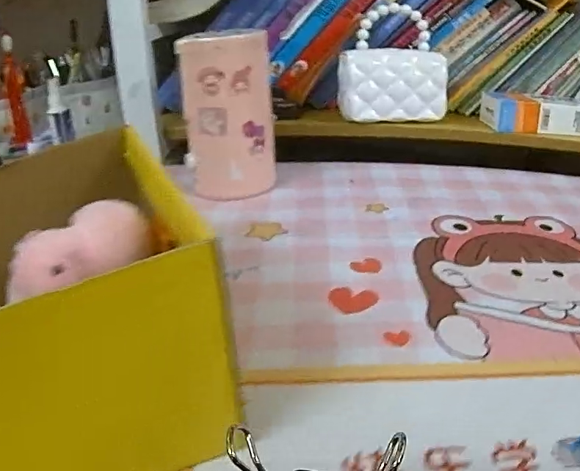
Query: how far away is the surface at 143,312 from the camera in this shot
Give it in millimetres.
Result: 203
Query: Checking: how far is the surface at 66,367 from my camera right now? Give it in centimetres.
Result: 19.7
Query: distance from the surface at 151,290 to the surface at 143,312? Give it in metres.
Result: 0.009
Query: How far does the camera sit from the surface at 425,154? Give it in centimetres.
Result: 64.6
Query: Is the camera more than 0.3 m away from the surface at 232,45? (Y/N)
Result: Y
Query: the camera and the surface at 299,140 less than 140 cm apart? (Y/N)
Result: Y
